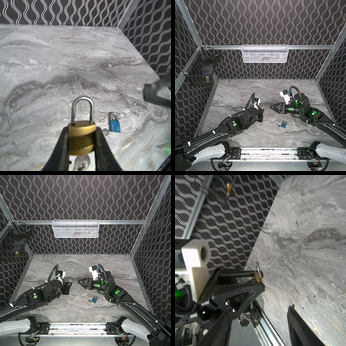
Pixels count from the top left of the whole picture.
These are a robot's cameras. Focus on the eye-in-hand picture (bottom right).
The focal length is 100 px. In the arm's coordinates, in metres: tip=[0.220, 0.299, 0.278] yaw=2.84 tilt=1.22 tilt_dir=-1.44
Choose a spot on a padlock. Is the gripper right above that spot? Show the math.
Padlock: at (259, 276)
Going straight down, the gripper lands at: (337, 316)
Offset right in the image ≈ -0.037 m
Offset up in the image ≈ 0.055 m
Image right, in the arm's axes = (cos(yaw), sin(yaw)) = (cos(2.84), sin(2.84)) = (-0.955, 0.297)
Image up, in the arm's axes = (-sin(yaw), cos(yaw)) = (-0.297, -0.955)
Move = offset right × image right + offset up × image up = -0.037 × (-0.955, 0.297) + 0.055 × (-0.297, -0.955) = (0.019, -0.064) m
Goal = tip + move = (0.220, 0.299) + (0.019, -0.064) = (0.239, 0.235) m
Length of the move = √(0.019² + (-0.064)²) = 0.067 m
Lined up (within 0.02 m)? 0.067 ≥ 0.02, so no
